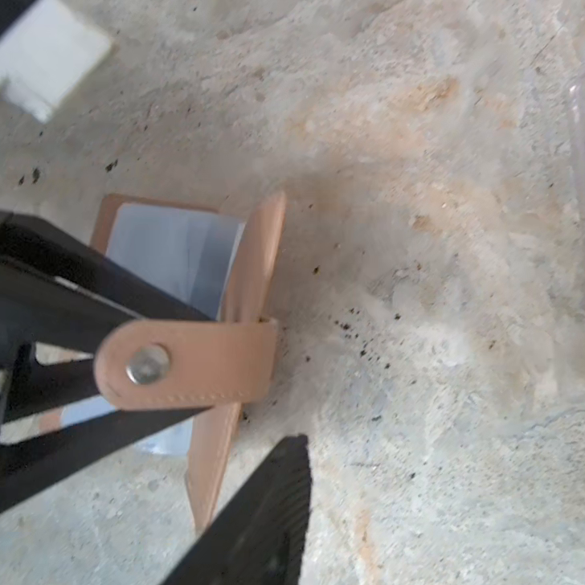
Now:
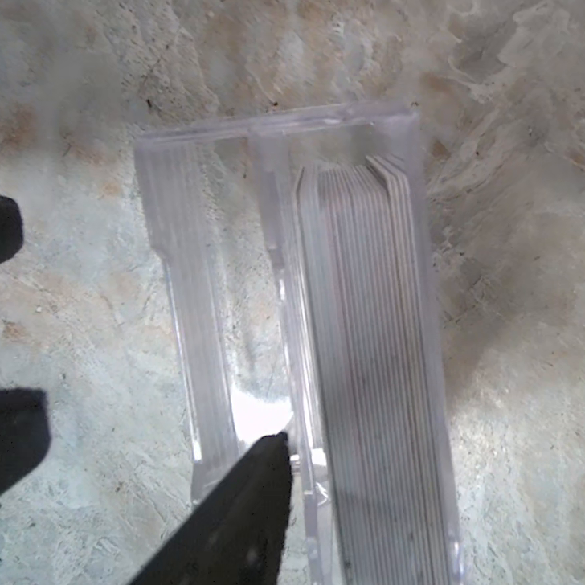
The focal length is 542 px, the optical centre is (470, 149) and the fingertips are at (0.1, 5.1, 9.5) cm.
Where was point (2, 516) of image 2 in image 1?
[388, 375]
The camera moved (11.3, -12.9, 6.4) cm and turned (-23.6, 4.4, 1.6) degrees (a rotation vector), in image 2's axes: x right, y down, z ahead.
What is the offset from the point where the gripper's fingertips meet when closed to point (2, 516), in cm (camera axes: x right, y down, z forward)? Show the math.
Same point in image 1: (388, 375)
Lens distortion: small
Without the rotation = (388, 375) rotated by (23.6, -4.4, -1.6) degrees = (355, 144)
Disparity in y = 144 − 516 = -372 px
Pixels from centre = 144 − 149 = -5 px
Depth = (focal length × move down − pixels from centre × move ahead) ÷ disparity = (542 × (-12.9) − (-5) × 6.4) ÷ (-372) = (-6991.8 − (-32)) ÷ (-372) = -6959.8 ÷ (-372) = 18.7 cm
Right of the camera ≈ -16.2 cm
Down from the camera ≈ 11.8 cm
Offset = (right, down, depth) − fingertips = (-16.2, 11.8, 18.7) − (0.1, 5.1, 9.5) = (-16.3, 6.7, 9.2) cm
Is that point where the fingertips would close? no
